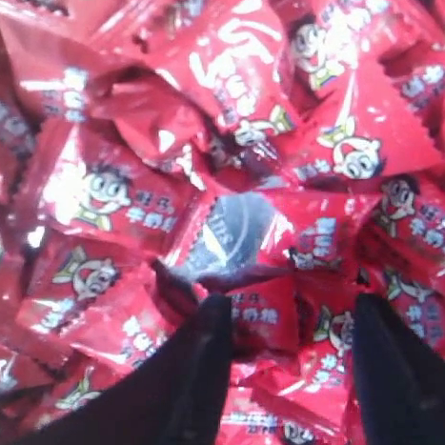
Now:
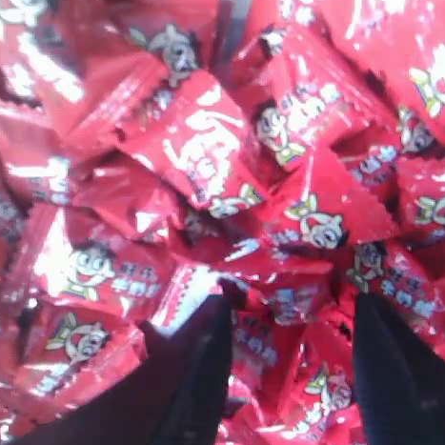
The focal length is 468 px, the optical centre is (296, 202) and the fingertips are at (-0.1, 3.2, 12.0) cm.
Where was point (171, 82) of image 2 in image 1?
out of view
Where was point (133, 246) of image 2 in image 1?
[150, 174]
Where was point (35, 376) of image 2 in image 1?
[40, 311]
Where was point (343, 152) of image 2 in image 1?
[387, 70]
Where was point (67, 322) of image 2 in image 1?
[75, 256]
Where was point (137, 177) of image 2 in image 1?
[160, 94]
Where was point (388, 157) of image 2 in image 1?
[434, 78]
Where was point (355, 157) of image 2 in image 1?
[398, 78]
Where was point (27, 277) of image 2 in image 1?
[36, 201]
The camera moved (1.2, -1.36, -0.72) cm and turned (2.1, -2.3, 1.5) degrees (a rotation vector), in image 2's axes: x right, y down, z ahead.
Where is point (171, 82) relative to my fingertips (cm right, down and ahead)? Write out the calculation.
Match in image 1: out of view, so can't triangulate
Depth ≈ 10.7 cm
Right of the camera = (x - centre x) * depth / focal length = (171 - 296) * 10.7 / 468 = -2.9 cm
Down from the camera = (y - centre y) * depth / focal length = (82 - 202) * 10.7 / 468 = -2.7 cm
From the fingertips = (right, down, depth) - fingertips = (-2.9, -2.7, 10.7) - (-0.1, 3.2, 12.0) = (-2.8, -5.9, -1.3) cm
Is that point where the fingertips would close? no
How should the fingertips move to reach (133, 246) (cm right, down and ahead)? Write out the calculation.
Match in image 1: (150, 174)
Lens distortion: small
Corrected for the turn = (150, 174) rotated by (-2.1, 2.3, -1.5) degrees = (170, 195)
Shift in y = 195 - 246 = -51 px
Pixels from centre = 195 - 202 = -7 px
Depth = (focal length * move down - pixels from centre * move ahead) / shift = (468 * (-1.36) - (-7) * (-0.72)) / (-51) = (-636.48 - 5.04) / (-51) = -641.52 / (-51) = 12.6 cm
Right of the camera = (x - centre x) * depth / focal length = (133 - 296) * 12.6 / 468 = -4.4 cm
Down from the camera = (y - centre y) * depth / focal length = (246 - 202) * 12.6 / 468 = 1.2 cm
From the fingertips = (right, down, depth) - fingertips = (-4.4, 1.2, 12.6) - (-0.1, 3.2, 12.0) = (-4.3, -2.0, 0.6) cm
Is that point where the fingertips would close? maybe
